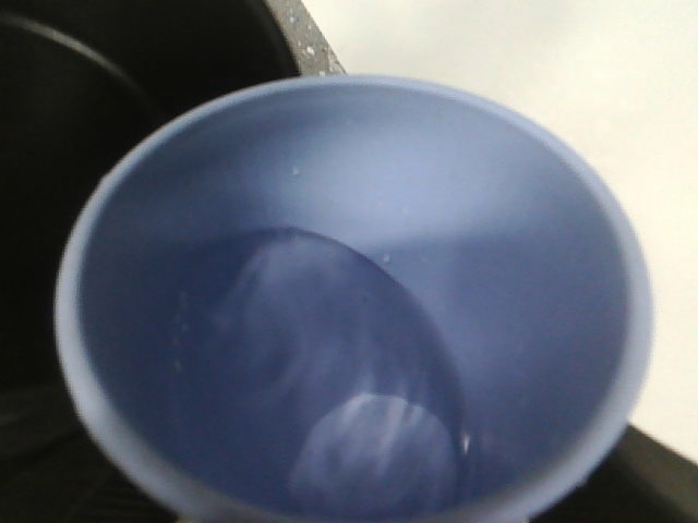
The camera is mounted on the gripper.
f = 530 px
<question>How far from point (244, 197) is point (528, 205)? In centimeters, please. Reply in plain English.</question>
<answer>From point (528, 205) to point (244, 197) it is 5.4 cm.</answer>
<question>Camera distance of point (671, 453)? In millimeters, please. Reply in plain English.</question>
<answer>From the lens, point (671, 453) is about 72 mm away.</answer>
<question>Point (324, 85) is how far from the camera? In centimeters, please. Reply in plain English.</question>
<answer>The z-distance from the camera to point (324, 85) is 9.7 cm.</answer>
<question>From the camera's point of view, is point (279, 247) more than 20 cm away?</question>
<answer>no</answer>
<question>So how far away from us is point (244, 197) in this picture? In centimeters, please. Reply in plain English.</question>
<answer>In camera coordinates, point (244, 197) has a depth of 10.5 cm.</answer>
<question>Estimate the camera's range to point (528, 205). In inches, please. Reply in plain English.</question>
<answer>Looking through the camera, point (528, 205) is about 3.9 in away.</answer>
